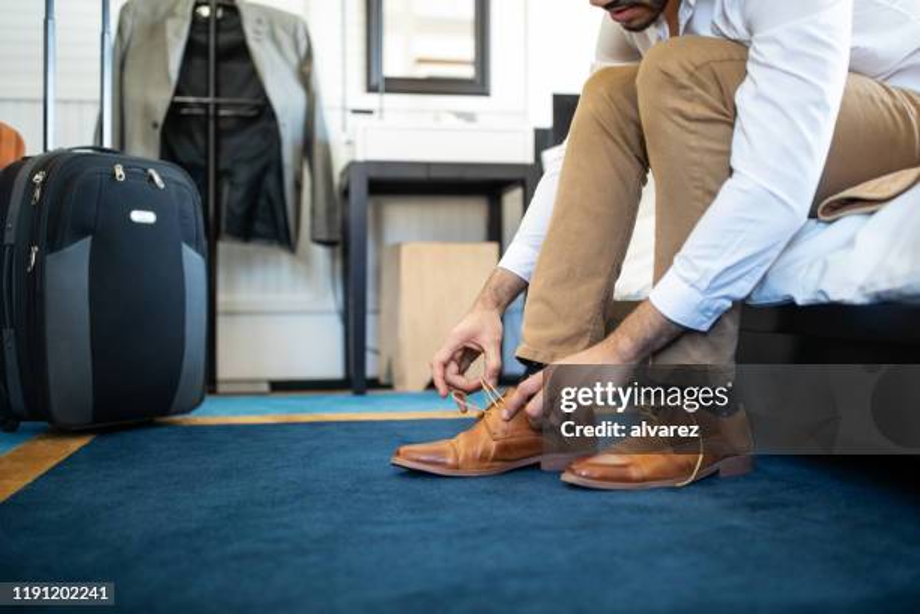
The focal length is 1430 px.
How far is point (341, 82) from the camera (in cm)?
423.4
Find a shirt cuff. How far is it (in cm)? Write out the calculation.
Location: (686, 303)
Edges: (653, 289), (717, 318)
Size in pixels = sqrt((717 - 653)**2 + (318 - 289)**2) = 70 px
Physical size ~ 9.9 cm
Distance = focal length * physical size / size in pixels = 1430 * 9.9 / 70 = 202.2 cm
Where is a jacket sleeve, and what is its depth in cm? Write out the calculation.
Location: (317, 154)
Edges: (301, 21), (328, 244)
Size in pixels = sqrt((328 - 301)**2 + (244 - 21)**2) = 225 px
Physical size ~ 62.0 cm
Distance = focal length * physical size / size in pixels = 1430 * 62.0 / 225 = 394.0 cm
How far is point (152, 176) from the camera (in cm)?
281.6
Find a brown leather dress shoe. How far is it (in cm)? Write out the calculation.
Location: (669, 458)
Edges: (562, 480), (750, 443)
Size in pixels = sqrt((750 - 562)**2 + (480 - 443)**2) = 192 px
Physical size ~ 28.0 cm
Distance = focal length * physical size / size in pixels = 1430 * 28.0 / 192 = 208.5 cm
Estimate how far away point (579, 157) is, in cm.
216.7
